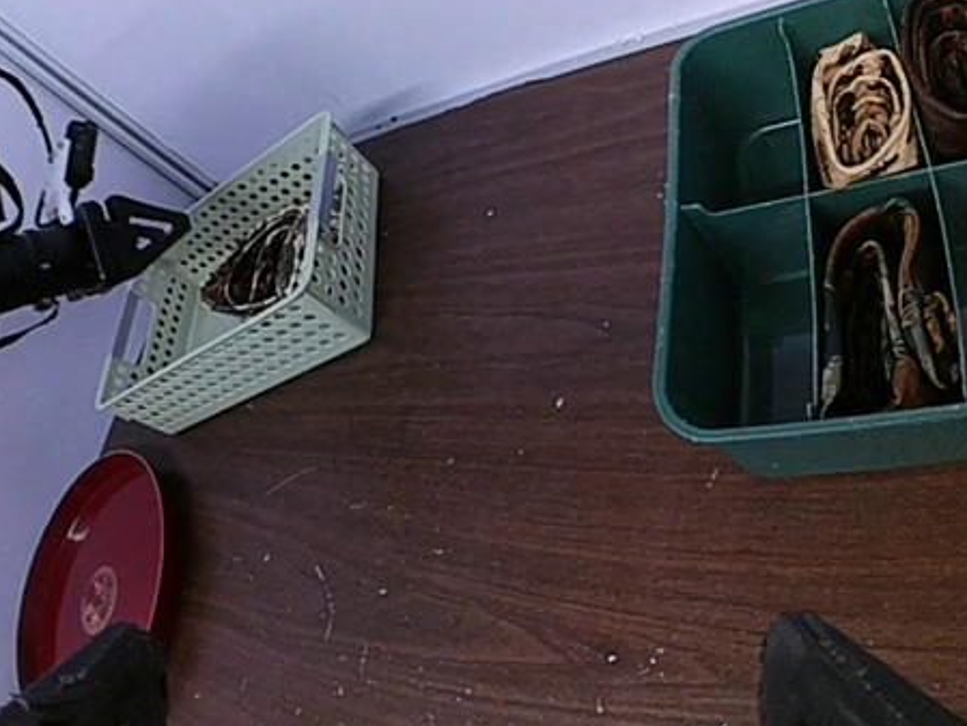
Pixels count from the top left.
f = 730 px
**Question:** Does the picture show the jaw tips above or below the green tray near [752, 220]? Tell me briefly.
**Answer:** In the picture, the jaw tips are below the green tray near [752, 220].

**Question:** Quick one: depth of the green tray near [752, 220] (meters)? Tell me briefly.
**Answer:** Estimated at 0.325 m.

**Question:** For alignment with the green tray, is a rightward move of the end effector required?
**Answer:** Yes.

